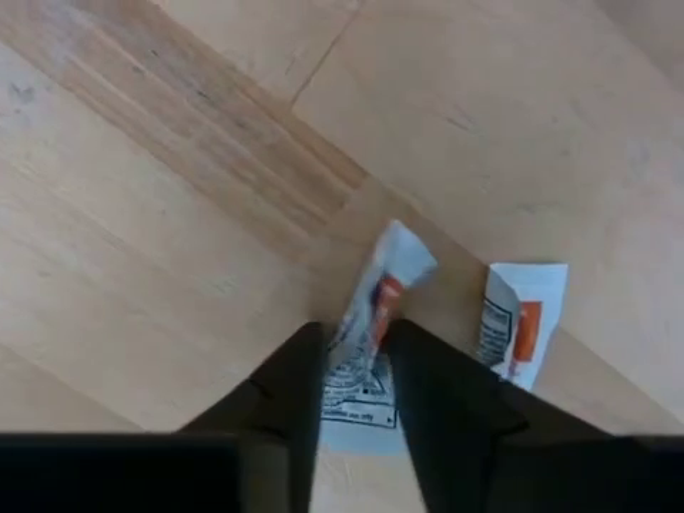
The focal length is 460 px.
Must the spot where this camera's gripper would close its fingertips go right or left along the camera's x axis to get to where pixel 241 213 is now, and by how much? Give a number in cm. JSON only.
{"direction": "left", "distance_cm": 2.4}

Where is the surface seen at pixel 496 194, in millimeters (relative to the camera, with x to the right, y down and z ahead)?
(30, -12, 94)

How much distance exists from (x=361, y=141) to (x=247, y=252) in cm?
3.4

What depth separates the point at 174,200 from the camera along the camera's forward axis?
0.097 metres

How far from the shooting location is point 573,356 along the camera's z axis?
10.8cm

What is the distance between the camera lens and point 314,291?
0.104 meters

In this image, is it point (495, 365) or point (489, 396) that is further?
point (495, 365)

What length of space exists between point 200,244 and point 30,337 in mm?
55

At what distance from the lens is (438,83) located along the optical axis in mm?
86

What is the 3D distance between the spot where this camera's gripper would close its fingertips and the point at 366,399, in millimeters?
16

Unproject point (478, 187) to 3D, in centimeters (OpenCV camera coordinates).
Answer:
(2.7, -1.4, 9.3)

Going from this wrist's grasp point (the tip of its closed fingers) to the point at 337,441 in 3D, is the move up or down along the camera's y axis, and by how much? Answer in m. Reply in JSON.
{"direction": "down", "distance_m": 0.028}

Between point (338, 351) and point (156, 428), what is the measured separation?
0.058 metres

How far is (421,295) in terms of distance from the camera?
103 millimetres

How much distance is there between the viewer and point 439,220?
3.79 inches

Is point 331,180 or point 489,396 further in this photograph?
point 331,180

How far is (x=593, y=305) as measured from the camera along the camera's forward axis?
0.103 metres

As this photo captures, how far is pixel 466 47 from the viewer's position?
8.4 cm

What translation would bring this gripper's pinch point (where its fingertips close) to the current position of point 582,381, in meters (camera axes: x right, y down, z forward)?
(0.053, 0.010, 0.001)

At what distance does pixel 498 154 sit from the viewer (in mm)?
91

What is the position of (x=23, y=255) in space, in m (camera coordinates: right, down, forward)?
(-0.075, 0.000, 0.103)

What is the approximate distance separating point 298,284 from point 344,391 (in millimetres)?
29

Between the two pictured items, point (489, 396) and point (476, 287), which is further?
point (476, 287)

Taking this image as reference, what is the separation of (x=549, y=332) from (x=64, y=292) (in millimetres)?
113
